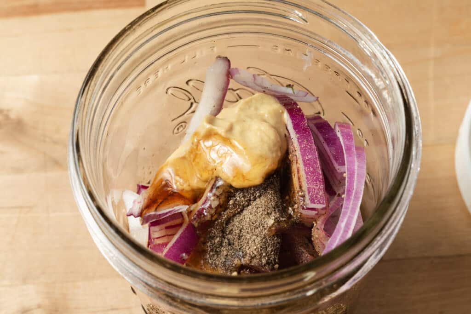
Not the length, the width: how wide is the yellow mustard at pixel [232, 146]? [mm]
approx. 22 mm
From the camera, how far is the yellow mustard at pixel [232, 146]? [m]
approx. 0.224 m
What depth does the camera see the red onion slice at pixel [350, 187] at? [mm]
approx. 230 mm
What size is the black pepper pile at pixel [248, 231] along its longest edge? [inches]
approx. 1.2 in
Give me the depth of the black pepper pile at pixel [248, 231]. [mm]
approx. 223 mm
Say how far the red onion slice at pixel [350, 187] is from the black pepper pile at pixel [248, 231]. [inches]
approx. 1.3 in
